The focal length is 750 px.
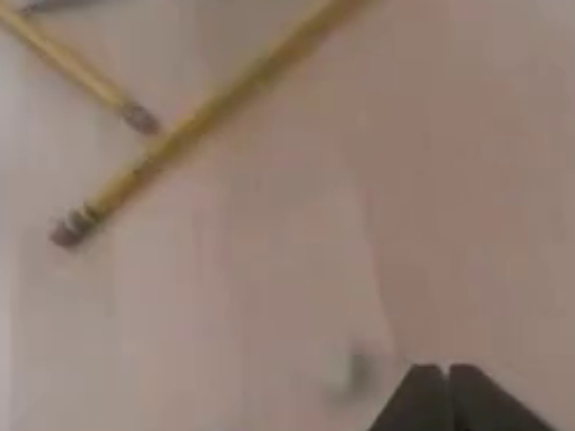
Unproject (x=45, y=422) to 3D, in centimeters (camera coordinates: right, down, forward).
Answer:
(-8.0, 7.0, 25.8)

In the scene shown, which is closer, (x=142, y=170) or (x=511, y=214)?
(x=511, y=214)

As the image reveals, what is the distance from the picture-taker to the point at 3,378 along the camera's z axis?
0.909ft

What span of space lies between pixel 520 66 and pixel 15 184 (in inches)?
8.22

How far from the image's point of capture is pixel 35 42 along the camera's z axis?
364 millimetres

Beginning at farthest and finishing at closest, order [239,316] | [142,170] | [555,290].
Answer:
[142,170]
[239,316]
[555,290]

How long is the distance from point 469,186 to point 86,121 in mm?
172

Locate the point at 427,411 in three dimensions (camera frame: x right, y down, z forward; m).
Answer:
(0.017, 0.023, 0.087)

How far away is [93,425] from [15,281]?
3.08 inches

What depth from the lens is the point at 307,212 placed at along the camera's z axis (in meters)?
0.244

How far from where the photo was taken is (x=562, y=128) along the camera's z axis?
0.212 metres

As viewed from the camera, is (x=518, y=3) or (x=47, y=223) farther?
(x=47, y=223)

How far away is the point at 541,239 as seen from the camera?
0.199 m

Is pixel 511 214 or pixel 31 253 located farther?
pixel 31 253

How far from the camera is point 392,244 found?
222 mm

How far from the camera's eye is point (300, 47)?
0.924 feet

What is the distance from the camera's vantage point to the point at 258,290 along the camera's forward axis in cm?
23.9

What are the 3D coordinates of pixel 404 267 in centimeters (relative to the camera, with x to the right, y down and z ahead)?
(3.4, 1.5, 21.6)

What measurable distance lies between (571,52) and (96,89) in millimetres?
191

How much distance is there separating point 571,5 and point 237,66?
0.123 metres

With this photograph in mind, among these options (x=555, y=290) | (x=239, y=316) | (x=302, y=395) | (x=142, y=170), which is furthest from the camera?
(x=142, y=170)

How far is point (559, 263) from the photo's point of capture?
0.193 metres

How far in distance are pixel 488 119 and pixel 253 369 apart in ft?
0.336
